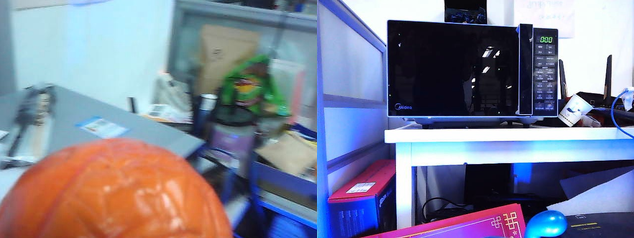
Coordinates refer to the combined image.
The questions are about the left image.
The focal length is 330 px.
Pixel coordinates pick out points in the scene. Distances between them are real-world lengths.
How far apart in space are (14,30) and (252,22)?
0.790 meters

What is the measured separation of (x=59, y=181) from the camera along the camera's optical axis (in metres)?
0.074

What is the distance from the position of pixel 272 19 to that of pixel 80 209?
3.694ft

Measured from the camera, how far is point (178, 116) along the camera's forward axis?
105.2cm

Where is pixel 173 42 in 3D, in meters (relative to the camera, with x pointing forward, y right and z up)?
(1.280, 0.059, 0.300)

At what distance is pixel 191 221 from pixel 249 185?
76.1 cm

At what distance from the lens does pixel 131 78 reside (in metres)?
1.008

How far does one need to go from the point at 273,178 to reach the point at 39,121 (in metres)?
0.574

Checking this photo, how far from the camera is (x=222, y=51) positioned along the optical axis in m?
1.092

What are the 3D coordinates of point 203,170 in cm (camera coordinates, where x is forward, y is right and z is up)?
(77.1, 10.4, -12.1)

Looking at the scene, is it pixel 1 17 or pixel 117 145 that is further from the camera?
pixel 1 17

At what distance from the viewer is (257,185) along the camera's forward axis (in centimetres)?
80.8

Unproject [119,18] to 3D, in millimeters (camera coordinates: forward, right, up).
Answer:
(865, -104, 268)

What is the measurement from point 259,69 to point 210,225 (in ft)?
3.158

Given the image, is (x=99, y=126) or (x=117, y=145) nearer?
(x=117, y=145)

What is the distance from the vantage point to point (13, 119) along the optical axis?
0.442 meters

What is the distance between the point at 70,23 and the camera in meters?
0.724

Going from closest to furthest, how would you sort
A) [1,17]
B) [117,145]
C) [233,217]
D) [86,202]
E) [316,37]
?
[86,202]
[117,145]
[1,17]
[233,217]
[316,37]

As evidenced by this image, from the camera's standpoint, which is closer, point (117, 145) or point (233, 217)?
point (117, 145)

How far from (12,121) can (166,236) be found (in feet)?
1.356

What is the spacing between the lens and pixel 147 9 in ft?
3.146

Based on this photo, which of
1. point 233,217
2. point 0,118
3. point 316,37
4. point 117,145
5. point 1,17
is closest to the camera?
point 117,145

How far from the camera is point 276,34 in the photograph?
107.7 cm
